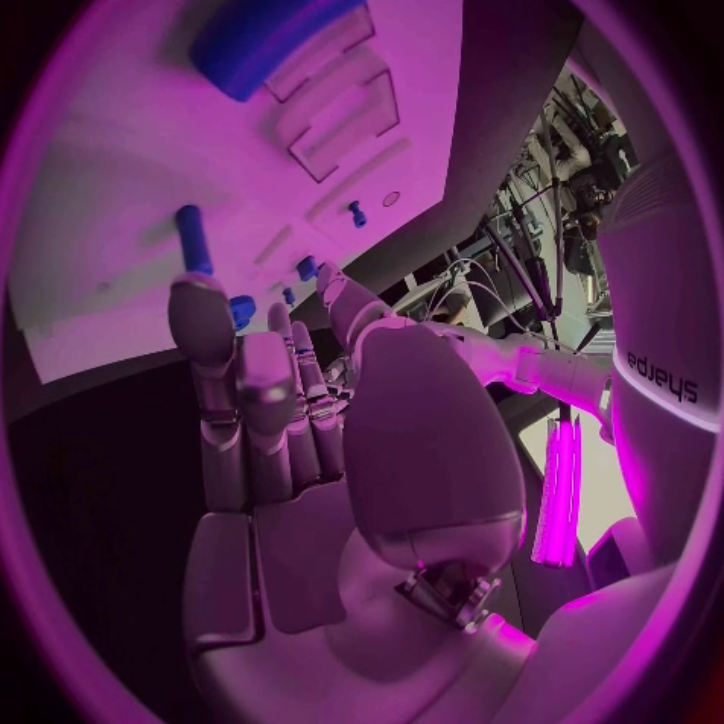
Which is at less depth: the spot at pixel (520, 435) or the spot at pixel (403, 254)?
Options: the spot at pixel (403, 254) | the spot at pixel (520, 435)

the spot at pixel (403, 254)

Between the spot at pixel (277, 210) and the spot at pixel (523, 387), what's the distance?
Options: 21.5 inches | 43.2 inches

21.5 inches

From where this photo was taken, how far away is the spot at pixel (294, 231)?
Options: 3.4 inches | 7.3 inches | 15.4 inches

7.3 inches

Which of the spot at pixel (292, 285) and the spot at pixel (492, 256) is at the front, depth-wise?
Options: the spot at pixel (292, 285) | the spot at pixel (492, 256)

the spot at pixel (292, 285)

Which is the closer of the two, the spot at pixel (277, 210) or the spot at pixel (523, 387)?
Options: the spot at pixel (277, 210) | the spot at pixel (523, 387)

the spot at pixel (277, 210)

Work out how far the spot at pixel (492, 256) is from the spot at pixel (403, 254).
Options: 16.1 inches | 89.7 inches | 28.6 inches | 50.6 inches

50.6 inches

